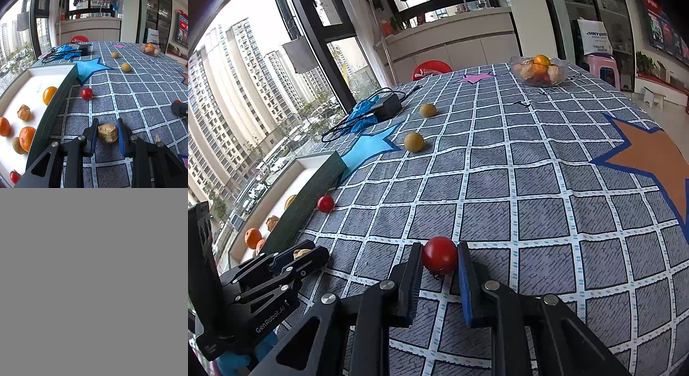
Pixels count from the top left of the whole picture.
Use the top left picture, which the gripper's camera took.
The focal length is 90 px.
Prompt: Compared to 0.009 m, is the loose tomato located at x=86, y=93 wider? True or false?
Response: True

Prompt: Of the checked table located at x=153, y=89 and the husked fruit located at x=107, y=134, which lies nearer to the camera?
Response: The husked fruit

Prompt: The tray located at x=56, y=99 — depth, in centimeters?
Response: About 12.5 cm

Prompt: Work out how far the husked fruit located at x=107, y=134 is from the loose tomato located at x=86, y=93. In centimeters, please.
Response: About 8.2 cm

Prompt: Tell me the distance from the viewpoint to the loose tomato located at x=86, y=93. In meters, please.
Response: About 0.151 m

